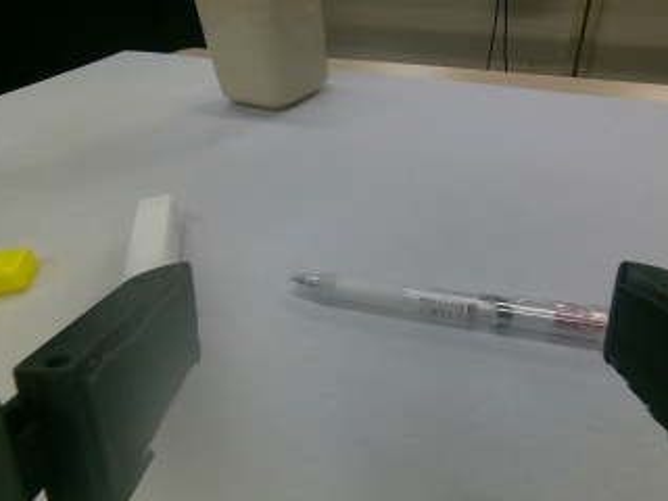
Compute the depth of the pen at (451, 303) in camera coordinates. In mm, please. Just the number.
181

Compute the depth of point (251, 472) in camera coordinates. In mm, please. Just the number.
145

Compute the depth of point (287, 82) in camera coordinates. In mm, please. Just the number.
377

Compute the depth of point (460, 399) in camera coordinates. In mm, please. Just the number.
155

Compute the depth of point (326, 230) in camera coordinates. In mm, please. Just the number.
243

